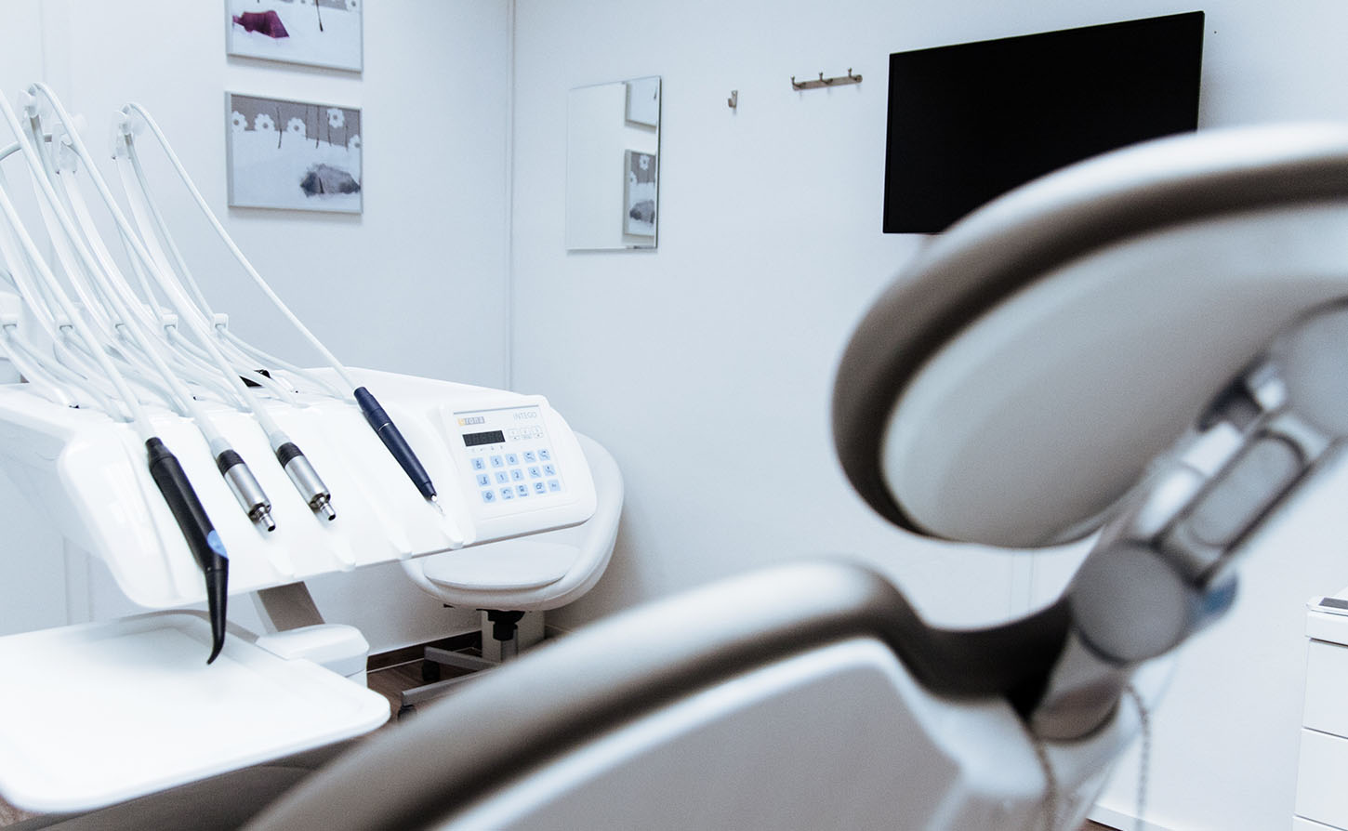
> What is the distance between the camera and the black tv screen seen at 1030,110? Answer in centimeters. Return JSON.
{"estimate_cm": 399.6}
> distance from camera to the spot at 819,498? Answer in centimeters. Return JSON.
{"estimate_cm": 468.8}
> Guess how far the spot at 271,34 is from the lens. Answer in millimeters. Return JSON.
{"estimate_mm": 4867}
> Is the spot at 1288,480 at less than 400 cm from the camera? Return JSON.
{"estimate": true}
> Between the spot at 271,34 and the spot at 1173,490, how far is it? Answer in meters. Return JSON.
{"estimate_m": 3.773}
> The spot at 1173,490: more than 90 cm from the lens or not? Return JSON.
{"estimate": true}
